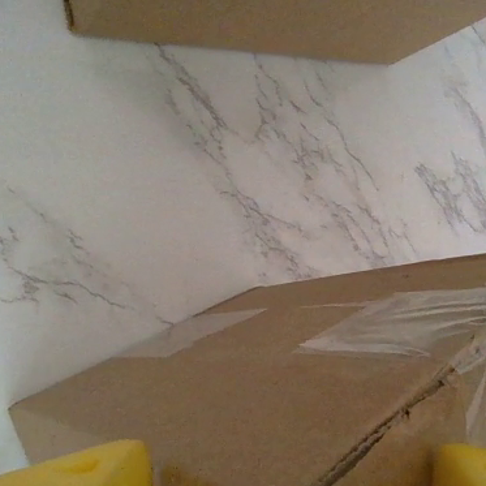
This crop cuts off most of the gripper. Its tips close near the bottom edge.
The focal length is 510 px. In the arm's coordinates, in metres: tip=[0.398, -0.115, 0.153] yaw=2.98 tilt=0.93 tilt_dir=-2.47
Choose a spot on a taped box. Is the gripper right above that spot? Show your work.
Taped box: pixel (292, 411)
Spot straight below the gripper: (291, 469)
Gap right in the picture ~ 0.001 m
Gap up in the picture ~ 0.010 m
Picture right, in the arm's axes = (cos(yaw), sin(yaw)) = (cos(2.98), sin(2.98)) = (-0.987, 0.161)
Picture up, in the arm's axes = (-sin(yaw), cos(yaw)) = (-0.161, -0.987)
Move = gap right * picture right + gap up * picture up = 0.001 * (-0.987, 0.161) + 0.010 * (-0.161, -0.987) = (-0.003, -0.010) m
New position = tip + move = (0.398, -0.115) + (-0.003, -0.010) = (0.395, -0.125) m
Length of the move = sqrt((-0.003)**2 + (-0.010)**2) = 0.010 m
Lined up (within 0.02 m)? 0.010 < 0.02, so yes
